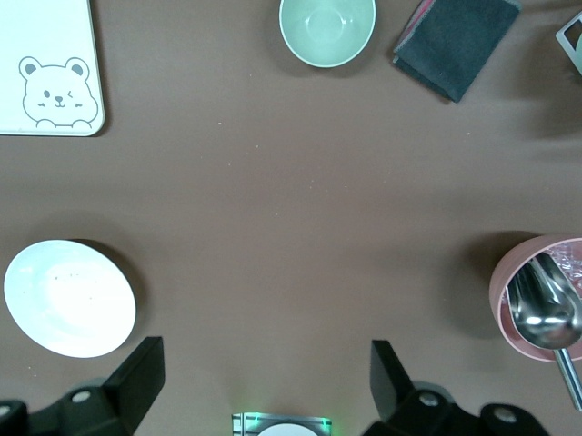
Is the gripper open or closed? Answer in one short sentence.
The gripper is open.

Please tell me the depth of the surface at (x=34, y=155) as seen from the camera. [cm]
56.0 cm

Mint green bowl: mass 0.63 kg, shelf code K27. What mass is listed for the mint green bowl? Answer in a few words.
0.63 kg

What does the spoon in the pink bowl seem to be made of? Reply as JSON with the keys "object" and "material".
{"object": "spoon", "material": "metal"}

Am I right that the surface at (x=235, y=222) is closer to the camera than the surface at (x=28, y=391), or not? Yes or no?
yes

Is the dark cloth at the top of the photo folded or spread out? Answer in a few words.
It is folded.

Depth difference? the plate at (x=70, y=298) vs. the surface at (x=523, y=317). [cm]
8.9 cm

